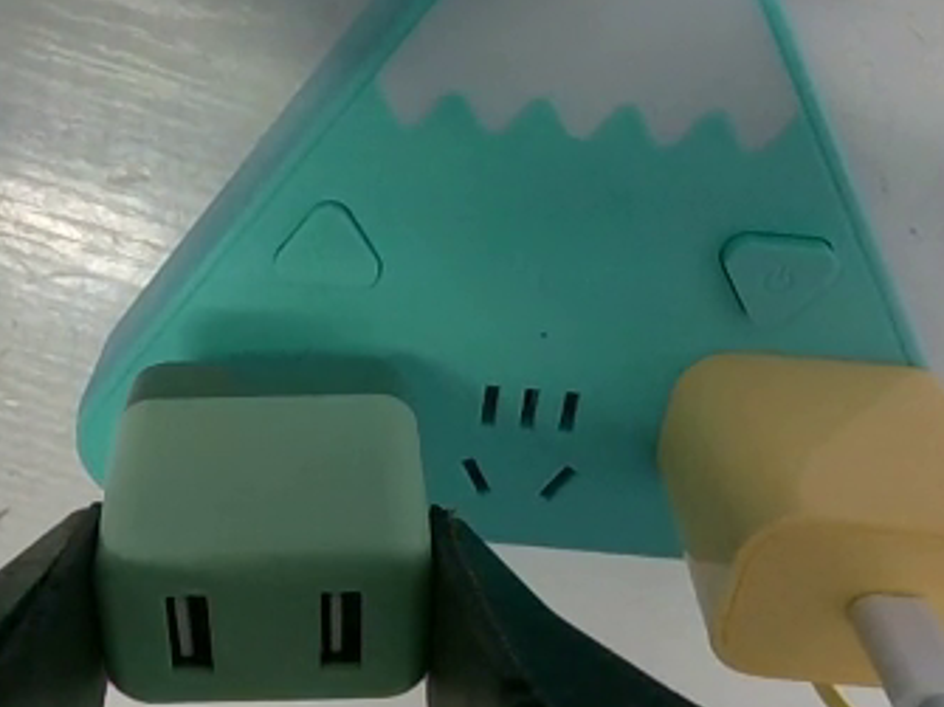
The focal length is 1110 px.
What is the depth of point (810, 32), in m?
0.184
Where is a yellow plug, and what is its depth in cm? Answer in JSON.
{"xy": [863, 525], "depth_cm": 13.2}
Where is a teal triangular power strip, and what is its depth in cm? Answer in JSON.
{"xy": [567, 159], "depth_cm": 15.2}
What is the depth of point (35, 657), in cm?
10.5
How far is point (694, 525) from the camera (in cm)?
15.3
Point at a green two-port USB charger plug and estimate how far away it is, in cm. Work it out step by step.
Location: (260, 536)
Edges: (99, 551), (429, 545)
Apparent size = sqrt((429 - 99)**2 + (551 - 545)**2) = 330 px
True size ~ 3.9 cm
Distance from the camera = focal length * true size / apparent size = 1110 * 3.9 / 330 = 13.1 cm
